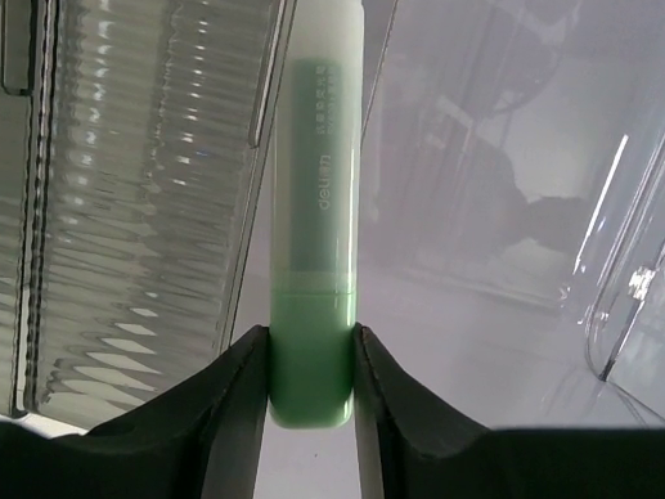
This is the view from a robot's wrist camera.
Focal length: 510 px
Euclidean the mint-green marker at 315,221–the point at 162,210: 4 centimetres
farther from camera (the point at 147,133 vs the mint-green marker at 315,221): The mint-green marker at 315,221
the point at 73,374 → the point at 203,493 length: 7 centimetres
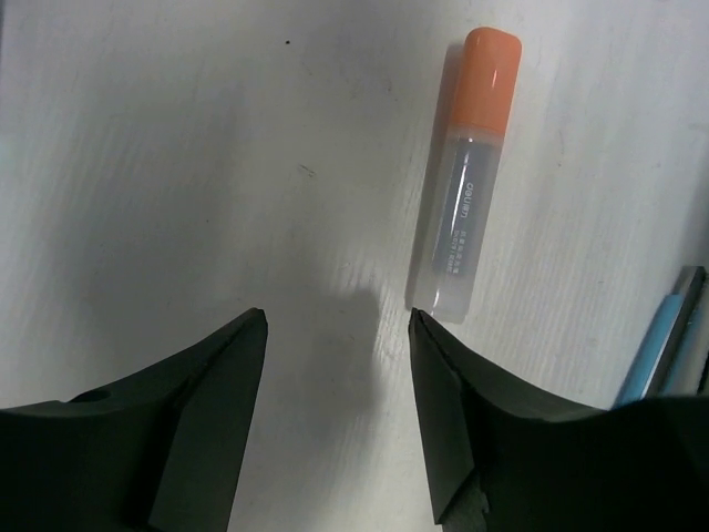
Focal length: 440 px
Euclidean the table at 167,134–the orange marker at 471,165: 12 centimetres
the point at 213,441 → the point at 359,228 length: 10 centimetres
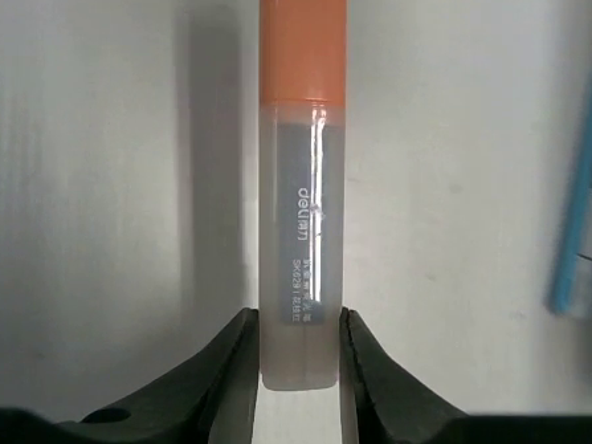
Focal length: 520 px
Euclidean the thin blue pen at 583,190–the orange marker at 302,165: 17 centimetres
the point at 49,351 → the point at 333,105 length: 13 centimetres
